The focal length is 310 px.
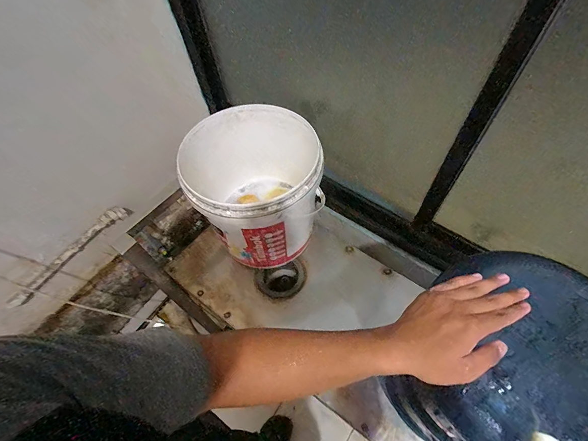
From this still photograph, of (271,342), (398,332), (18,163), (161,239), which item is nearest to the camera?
(398,332)

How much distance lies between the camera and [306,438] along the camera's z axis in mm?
1158

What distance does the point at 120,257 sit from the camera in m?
1.150

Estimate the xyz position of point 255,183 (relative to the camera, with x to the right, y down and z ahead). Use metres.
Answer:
(-0.116, -0.112, 0.946)

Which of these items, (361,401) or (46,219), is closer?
(361,401)

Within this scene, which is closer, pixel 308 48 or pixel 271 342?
pixel 271 342

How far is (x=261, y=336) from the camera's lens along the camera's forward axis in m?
0.404

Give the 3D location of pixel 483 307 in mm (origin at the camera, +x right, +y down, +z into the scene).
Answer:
(222, 102, 351)

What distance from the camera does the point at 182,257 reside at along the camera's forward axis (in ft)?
3.145

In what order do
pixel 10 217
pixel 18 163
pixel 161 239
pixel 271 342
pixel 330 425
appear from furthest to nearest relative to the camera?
pixel 161 239, pixel 330 425, pixel 10 217, pixel 18 163, pixel 271 342

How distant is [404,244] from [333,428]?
808mm

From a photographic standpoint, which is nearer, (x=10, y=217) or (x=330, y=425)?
(x=10, y=217)

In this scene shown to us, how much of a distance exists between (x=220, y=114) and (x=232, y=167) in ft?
0.583

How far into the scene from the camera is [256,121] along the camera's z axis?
0.782m

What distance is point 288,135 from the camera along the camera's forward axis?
2.795 feet

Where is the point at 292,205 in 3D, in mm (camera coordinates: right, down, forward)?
(-1, -30, 621)

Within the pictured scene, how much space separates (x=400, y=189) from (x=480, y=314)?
543 millimetres

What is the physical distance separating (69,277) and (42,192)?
1.209 feet

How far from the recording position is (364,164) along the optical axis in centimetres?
85.2

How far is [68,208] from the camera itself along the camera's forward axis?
36.41 inches

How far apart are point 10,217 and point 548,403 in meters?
1.273

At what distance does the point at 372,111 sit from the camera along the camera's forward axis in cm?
78.2

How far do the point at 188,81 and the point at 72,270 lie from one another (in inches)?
28.84
